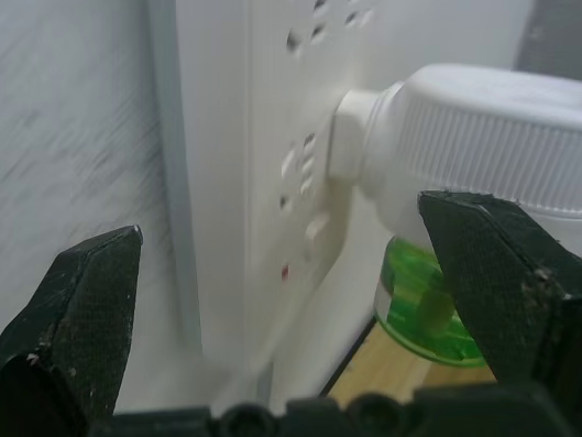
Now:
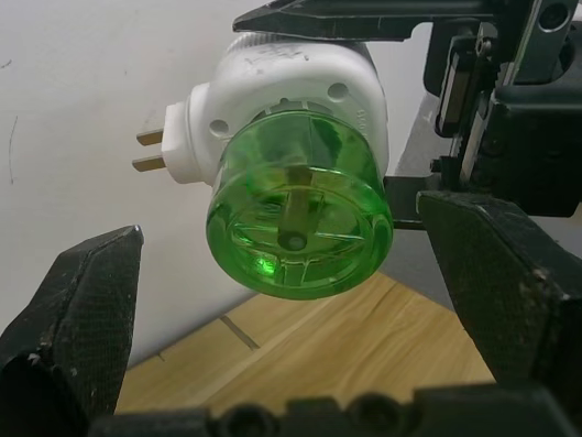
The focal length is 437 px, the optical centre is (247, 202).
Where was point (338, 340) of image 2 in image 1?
hidden
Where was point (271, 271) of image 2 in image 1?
moved
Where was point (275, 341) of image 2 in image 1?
hidden
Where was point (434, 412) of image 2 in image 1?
on the gripper
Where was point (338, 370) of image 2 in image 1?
hidden
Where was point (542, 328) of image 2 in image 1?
on the gripper
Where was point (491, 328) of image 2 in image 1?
on the gripper
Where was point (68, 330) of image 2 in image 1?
on the gripper
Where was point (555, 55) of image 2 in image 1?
out of view
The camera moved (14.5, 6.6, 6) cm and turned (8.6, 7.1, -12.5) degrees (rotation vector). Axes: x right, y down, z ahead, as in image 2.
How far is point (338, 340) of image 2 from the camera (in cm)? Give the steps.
In image 1: hidden, so can't triangulate
Estimated depth ≈ 40.1 cm
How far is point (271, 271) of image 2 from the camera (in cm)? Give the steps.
In image 1: it moved, so can't triangulate
Estimated depth ≈ 11.2 cm
